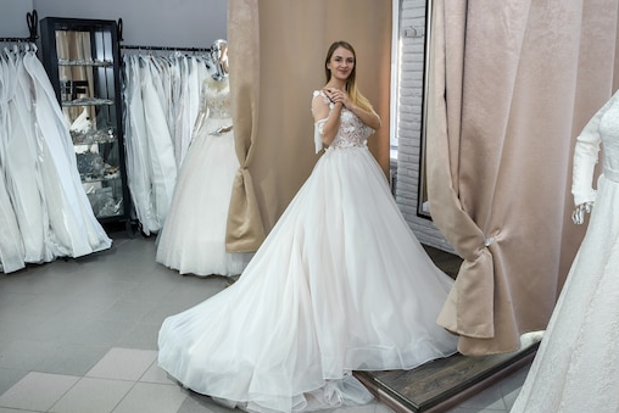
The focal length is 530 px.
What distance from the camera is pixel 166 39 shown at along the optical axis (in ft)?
18.9

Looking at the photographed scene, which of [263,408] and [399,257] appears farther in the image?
[399,257]

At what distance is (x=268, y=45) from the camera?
3492 mm

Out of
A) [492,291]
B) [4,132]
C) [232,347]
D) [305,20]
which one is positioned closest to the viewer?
[492,291]

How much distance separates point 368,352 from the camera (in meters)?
2.55

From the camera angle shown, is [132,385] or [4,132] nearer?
[132,385]

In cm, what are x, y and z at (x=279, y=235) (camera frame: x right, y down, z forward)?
(-16, 16, 294)

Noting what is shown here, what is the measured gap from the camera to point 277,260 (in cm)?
283

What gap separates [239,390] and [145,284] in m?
1.89

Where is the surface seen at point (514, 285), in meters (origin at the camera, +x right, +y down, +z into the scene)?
(0.89, 0.34, 2.26)

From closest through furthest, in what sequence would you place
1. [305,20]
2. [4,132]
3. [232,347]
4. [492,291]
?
[492,291], [232,347], [305,20], [4,132]

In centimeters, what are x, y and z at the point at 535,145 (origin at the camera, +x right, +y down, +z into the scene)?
(96, -26, 220)

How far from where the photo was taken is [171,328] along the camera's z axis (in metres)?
2.88

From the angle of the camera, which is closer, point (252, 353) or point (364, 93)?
point (252, 353)

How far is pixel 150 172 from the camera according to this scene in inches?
207

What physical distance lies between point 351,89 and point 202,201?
1656mm

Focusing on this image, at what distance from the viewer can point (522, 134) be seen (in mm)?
2173

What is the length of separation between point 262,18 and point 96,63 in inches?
82.6

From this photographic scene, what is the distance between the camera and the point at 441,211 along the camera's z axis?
2057 millimetres

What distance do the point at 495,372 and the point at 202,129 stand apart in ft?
9.65

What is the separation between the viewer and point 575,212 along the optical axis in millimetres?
1954

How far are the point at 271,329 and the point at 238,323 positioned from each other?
0.62 feet

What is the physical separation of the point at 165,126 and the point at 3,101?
1.36 m
